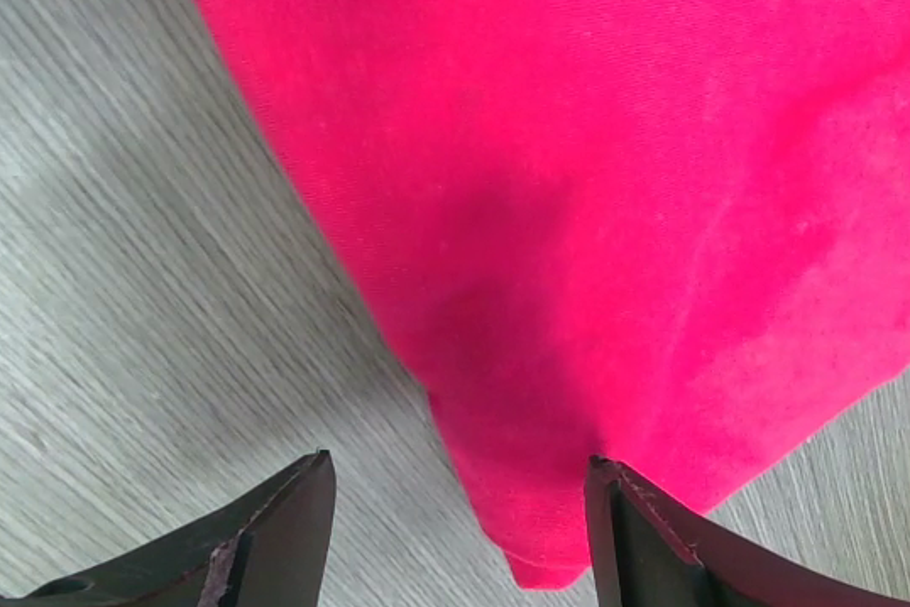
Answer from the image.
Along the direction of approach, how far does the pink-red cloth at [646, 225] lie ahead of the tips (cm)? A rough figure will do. 5 cm.
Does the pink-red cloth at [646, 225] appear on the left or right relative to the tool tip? Right.
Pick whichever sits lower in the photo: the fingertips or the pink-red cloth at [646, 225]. The fingertips.
